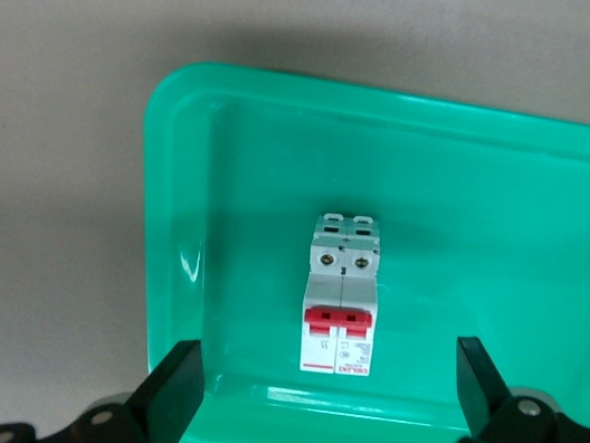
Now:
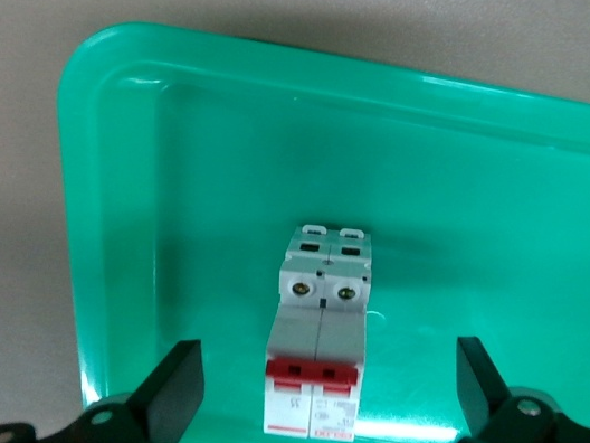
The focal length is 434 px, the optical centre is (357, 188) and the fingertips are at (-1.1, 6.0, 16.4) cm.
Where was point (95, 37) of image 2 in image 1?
[175, 73]
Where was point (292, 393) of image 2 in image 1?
[322, 336]
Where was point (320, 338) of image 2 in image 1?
[343, 294]
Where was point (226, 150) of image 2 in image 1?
[265, 154]
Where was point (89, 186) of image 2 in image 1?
[165, 184]
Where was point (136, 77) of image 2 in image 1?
[204, 102]
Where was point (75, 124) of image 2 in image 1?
[157, 137]
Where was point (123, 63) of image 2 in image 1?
[194, 92]
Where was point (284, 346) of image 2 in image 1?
[317, 299]
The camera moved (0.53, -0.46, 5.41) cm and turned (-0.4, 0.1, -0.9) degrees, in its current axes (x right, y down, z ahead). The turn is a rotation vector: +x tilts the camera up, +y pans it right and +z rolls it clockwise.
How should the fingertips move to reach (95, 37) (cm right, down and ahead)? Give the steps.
Same point in image 1: (175, 73)
Lens distortion: small
Without the rotation = (175, 73) rotated by (0.4, -0.1, 0.9) degrees = (176, 67)
Shift in x = 176 - 95 = 81 px
Pixels from centre = 176 - 357 = -181 px
Depth = (focal length * move right - pixels from centre * move ahead) / shift = (434 * 0.53 - (-181) * 5.41) / 81 = (230.02 - (-979.21)) / 81 = 1209.23 / 81 = 14.9 cm
Right of the camera ~ -9.1 cm
Down from the camera ~ -5.3 cm
Offset = (right, down, depth) - fingertips = (-9.1, -5.3, 14.9) - (-1.1, 6.0, 16.4) = (-8.0, -11.3, -1.5) cm
Would closing now pinch that exact spot? no
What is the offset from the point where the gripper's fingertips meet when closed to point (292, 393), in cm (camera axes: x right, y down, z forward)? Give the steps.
Same point in image 1: (322, 336)
Lens distortion: small
Without the rotation = (322, 336) rotated by (0.4, -0.1, 0.9) degrees = (319, 332)
Shift in y = 332 - 393 = -61 px
Pixels from centre = 332 - 188 = 144 px
Depth = (focal length * move down - pixels from centre * move ahead) / shift = (434 * (-0.46) - 144 * 5.41) / (-61) = (-199.64 - 779.04) / (-61) = -978.68 / (-61) = 16.0 cm
Right of the camera = (x - centre x) * depth / focal length = (292 - 357) * 16.0 / 434 = -2.4 cm
Down from the camera = (y - centre y) * depth / focal length = (393 - 188) * 16.0 / 434 = 7.6 cm
Offset = (right, down, depth) - fingertips = (-2.4, 7.6, 16.0) - (-1.1, 6.0, 16.4) = (-1.3, 1.6, -0.4) cm
Would closing now pinch that exact spot? maybe
